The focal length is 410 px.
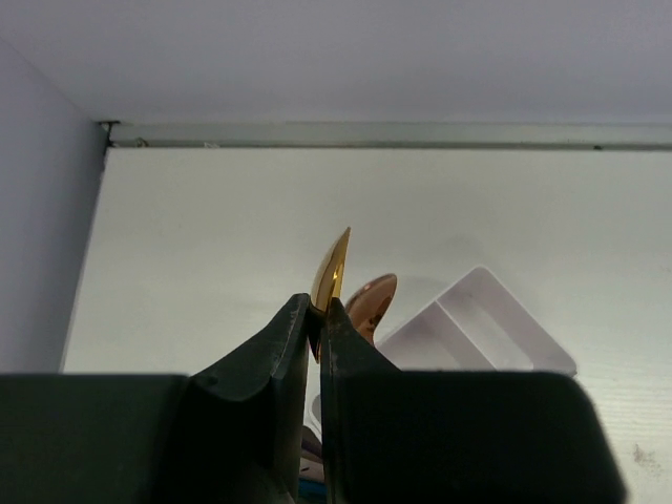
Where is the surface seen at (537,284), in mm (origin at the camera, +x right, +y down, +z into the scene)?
(173, 22, 344)

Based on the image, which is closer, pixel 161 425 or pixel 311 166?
pixel 161 425

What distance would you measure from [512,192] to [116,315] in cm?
37.7

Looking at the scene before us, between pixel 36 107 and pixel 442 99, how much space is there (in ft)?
1.23

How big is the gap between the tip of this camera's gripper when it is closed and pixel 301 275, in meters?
0.22

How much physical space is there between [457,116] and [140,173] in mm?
318

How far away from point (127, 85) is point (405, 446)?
435mm

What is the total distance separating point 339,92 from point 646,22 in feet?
0.75

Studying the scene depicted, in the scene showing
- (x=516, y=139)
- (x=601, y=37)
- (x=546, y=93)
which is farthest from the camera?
(x=516, y=139)

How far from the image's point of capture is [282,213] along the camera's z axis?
38.4 cm

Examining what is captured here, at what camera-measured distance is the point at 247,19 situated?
0.976ft

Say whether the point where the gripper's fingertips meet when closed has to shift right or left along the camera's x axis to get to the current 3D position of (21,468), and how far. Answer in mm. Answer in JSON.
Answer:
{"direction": "left", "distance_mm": 16}

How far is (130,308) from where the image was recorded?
0.37m

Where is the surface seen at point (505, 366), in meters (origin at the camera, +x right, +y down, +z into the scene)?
(0.134, 0.084, 0.316)

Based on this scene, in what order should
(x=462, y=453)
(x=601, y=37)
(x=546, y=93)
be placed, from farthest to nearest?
(x=546, y=93), (x=601, y=37), (x=462, y=453)

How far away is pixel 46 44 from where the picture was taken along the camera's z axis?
1.097 ft

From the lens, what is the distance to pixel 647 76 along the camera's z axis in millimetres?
328

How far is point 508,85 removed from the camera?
1.140 feet

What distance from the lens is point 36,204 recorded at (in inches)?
15.02

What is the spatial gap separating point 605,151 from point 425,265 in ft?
0.65

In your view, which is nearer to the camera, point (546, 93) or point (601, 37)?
point (601, 37)

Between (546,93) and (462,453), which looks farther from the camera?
(546,93)

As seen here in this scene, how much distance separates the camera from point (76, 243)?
0.41 meters

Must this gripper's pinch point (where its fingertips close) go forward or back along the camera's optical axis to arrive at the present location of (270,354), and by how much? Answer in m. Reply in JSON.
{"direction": "back", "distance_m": 0.059}

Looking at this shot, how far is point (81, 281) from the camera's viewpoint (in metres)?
0.39

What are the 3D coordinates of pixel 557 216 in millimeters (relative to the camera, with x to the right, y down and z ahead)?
(198, -36, 358)

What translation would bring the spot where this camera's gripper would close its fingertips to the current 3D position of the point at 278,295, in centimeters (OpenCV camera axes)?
(-4.1, 1.6, 21.4)
